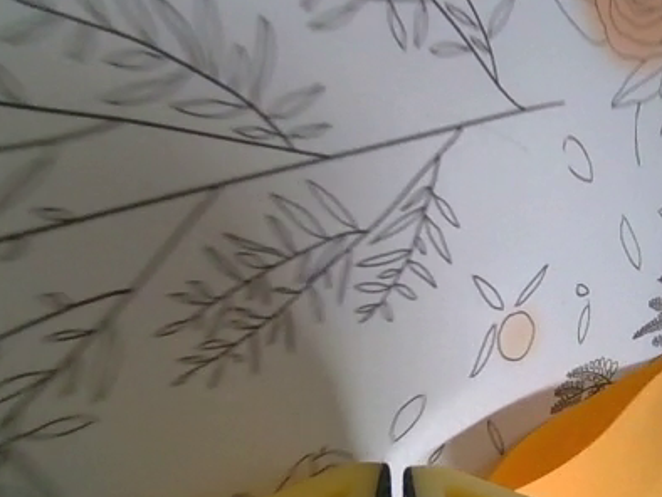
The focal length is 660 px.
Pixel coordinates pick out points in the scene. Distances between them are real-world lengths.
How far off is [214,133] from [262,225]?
0.01 meters

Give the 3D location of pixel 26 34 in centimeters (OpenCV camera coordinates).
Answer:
(-3.1, -2.2, 7.0)

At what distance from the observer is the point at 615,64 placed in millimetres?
118

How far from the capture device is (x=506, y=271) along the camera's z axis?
0.11 metres

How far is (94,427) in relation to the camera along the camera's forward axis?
7.9cm

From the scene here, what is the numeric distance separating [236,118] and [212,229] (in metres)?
0.01

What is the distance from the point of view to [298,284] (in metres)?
0.09

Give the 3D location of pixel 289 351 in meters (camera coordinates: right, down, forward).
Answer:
(-0.006, 0.014, 0.091)

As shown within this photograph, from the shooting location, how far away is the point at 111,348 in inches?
3.09

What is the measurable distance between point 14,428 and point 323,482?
36 millimetres

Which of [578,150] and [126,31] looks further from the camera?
[578,150]

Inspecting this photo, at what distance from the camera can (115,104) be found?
7.5 cm

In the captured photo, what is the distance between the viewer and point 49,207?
7.3 centimetres

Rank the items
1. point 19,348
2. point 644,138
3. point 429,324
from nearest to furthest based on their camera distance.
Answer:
point 19,348, point 429,324, point 644,138

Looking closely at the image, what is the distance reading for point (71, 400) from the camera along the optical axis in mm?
77

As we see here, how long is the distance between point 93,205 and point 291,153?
0.083 feet

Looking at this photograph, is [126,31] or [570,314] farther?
[570,314]

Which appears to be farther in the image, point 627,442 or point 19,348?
point 627,442

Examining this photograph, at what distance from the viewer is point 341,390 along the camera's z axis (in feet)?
0.32

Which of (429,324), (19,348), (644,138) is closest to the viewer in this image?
(19,348)

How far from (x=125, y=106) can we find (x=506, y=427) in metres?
0.08

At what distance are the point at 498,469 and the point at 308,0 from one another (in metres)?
0.08

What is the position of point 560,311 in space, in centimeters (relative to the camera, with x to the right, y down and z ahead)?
(4.3, 1.2, 11.9)
